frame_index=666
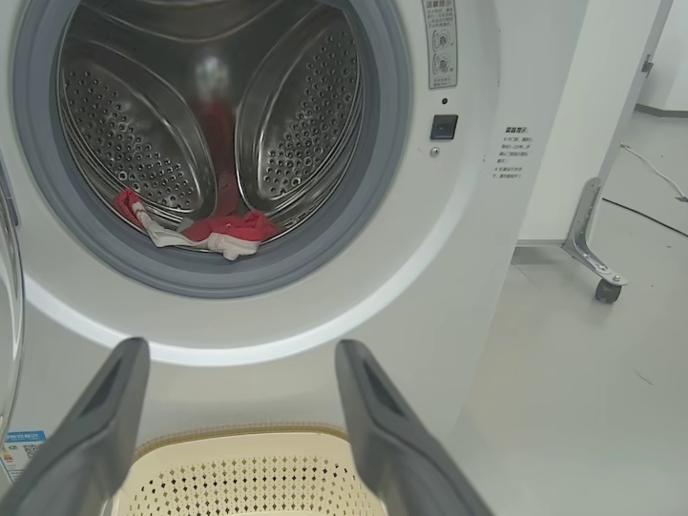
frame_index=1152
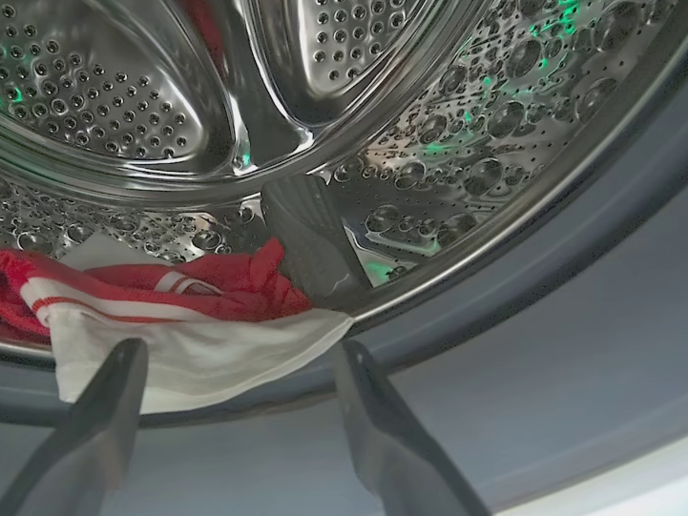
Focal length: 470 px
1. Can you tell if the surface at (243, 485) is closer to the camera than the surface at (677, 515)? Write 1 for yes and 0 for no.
1
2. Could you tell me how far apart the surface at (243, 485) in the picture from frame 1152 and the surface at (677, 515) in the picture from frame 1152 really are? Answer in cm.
about 14.5 centimetres
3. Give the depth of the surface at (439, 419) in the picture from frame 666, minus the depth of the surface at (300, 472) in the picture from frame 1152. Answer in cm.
47.2 centimetres
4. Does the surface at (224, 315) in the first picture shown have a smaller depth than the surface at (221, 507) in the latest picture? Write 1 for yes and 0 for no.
0
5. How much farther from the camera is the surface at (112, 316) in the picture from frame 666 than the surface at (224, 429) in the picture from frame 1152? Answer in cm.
29.9 centimetres
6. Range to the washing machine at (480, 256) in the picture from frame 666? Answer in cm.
about 49.0 centimetres
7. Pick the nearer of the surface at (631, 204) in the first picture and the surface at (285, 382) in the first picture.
the surface at (285, 382) in the first picture
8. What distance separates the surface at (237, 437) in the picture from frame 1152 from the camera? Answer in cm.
about 13.2 centimetres
